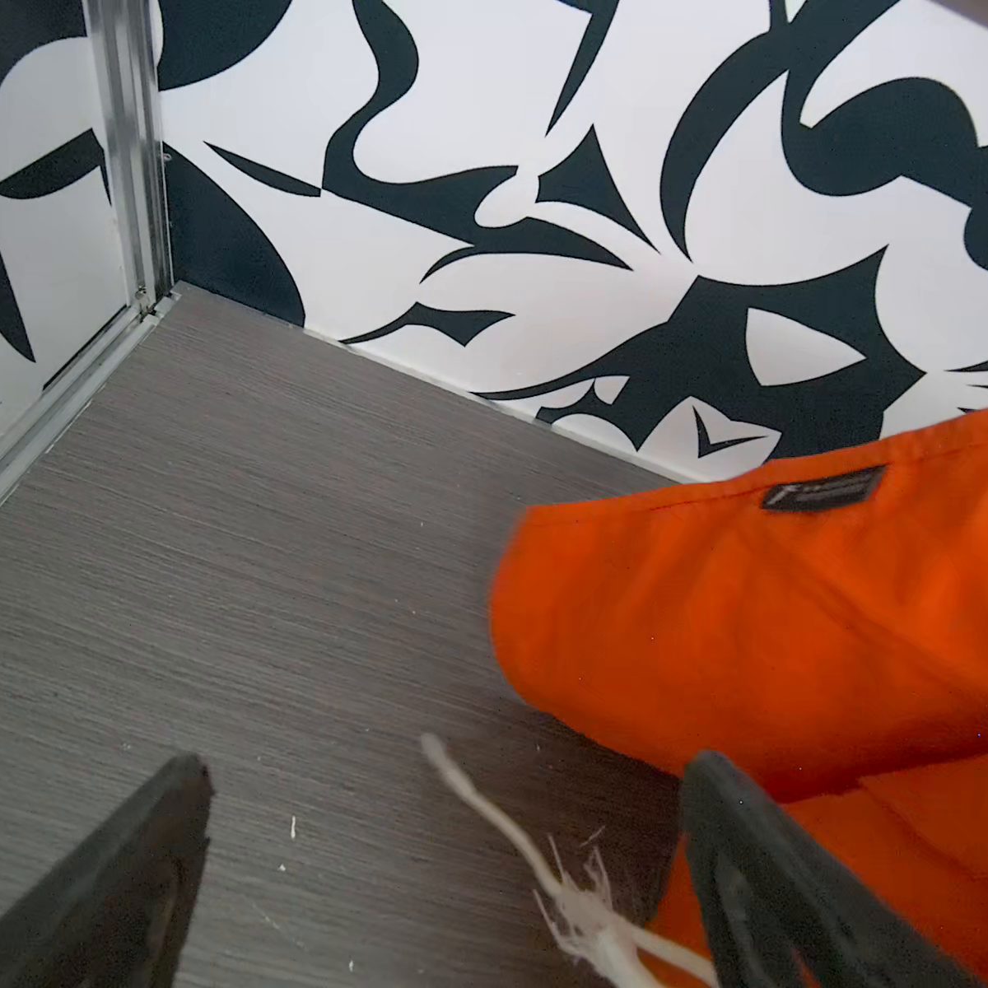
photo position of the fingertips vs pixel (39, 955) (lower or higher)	higher
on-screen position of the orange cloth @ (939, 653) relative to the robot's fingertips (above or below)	above
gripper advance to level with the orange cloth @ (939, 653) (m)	0.053
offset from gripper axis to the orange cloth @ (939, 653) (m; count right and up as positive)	[0.140, -0.023]
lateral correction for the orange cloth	right
